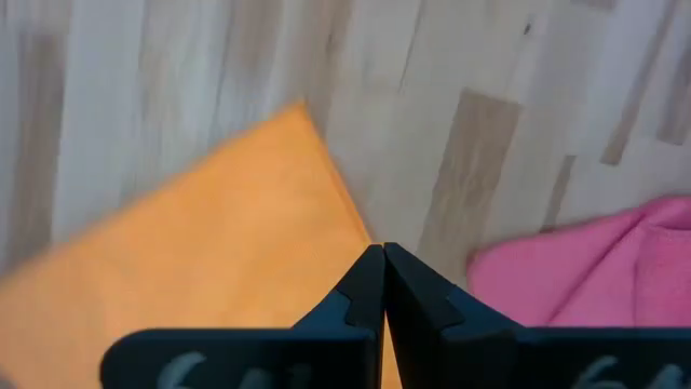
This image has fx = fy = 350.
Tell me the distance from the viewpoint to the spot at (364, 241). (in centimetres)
Around 26.3 centimetres.
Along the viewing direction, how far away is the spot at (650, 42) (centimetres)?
Around 24.6 centimetres.
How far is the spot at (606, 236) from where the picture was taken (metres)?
Around 0.267 metres.
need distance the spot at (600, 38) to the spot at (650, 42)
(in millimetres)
Around 37 millimetres.
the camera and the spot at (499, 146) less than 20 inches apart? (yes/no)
Yes.
